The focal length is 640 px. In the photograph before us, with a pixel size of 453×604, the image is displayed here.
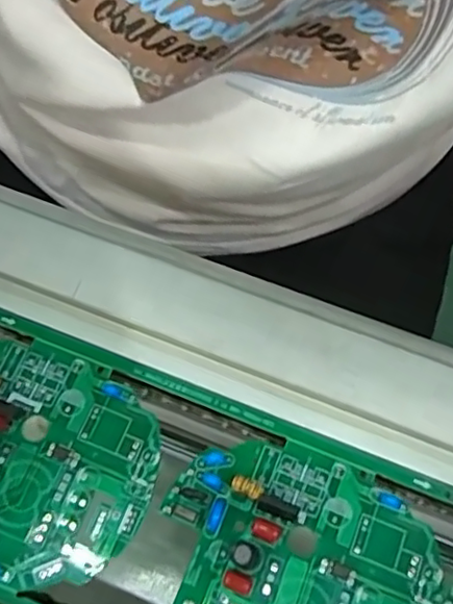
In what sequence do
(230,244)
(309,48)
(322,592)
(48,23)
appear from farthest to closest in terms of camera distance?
1. (230,244)
2. (48,23)
3. (309,48)
4. (322,592)

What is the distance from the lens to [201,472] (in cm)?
23.0

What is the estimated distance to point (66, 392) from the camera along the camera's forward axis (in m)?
0.241

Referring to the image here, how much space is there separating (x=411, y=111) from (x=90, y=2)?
0.128m

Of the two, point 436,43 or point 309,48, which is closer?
point 436,43

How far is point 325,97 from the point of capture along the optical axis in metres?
0.259

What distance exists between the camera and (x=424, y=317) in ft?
1.616

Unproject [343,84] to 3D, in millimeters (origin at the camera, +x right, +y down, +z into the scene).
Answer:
(45, -85, 253)

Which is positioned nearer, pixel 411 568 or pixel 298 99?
pixel 411 568

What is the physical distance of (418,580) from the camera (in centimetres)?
21.6

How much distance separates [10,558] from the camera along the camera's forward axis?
21.8cm

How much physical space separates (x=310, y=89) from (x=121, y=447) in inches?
6.30

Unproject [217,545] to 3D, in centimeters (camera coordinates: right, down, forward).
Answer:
(-0.3, 8.5, 22.0)

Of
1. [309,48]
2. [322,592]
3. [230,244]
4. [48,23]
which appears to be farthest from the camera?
[230,244]

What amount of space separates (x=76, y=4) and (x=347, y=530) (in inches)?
8.79

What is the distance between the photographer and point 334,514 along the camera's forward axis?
225 millimetres

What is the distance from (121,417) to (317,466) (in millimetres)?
75

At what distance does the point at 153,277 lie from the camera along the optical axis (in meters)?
0.246

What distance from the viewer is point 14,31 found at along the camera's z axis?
316 mm

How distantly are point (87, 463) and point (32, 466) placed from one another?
0.067 ft

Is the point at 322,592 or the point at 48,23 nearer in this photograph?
the point at 322,592

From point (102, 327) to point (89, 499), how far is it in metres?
0.064

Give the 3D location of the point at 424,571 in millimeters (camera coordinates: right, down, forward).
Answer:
(68, 92, 218)
